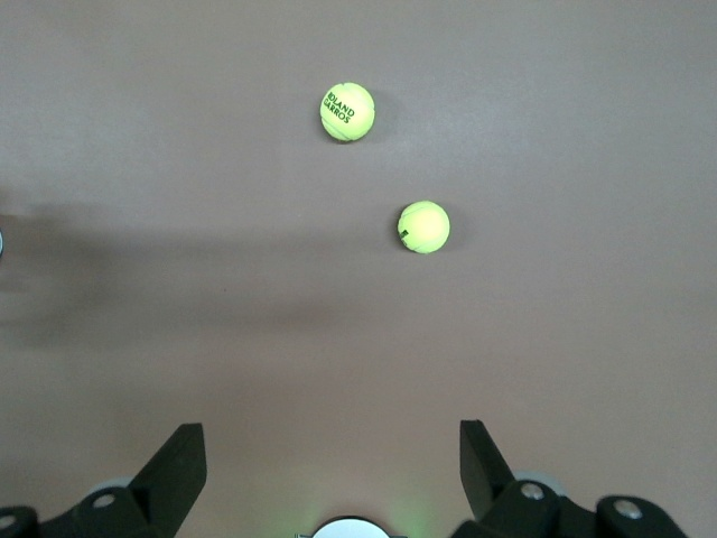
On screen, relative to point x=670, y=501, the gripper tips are higher.
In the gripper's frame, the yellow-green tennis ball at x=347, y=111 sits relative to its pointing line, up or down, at 0.207 m up.
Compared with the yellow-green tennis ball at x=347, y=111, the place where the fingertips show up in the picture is lower.
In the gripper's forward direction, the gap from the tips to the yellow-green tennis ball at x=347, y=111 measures 0.379 m.
